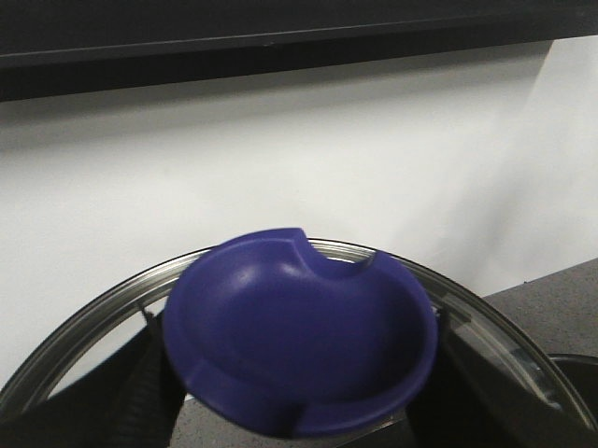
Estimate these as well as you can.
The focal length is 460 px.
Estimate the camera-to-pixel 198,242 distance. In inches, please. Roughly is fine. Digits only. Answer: 15
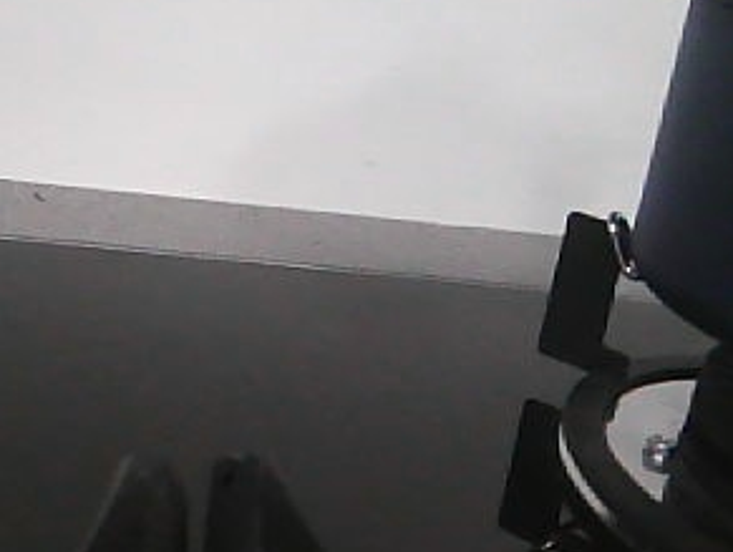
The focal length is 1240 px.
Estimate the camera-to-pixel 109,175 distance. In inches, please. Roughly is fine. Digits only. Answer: 23
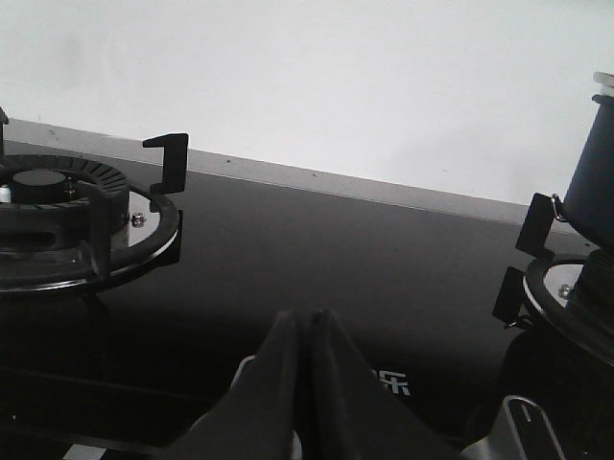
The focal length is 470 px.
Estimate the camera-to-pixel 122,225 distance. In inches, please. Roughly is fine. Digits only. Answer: 13
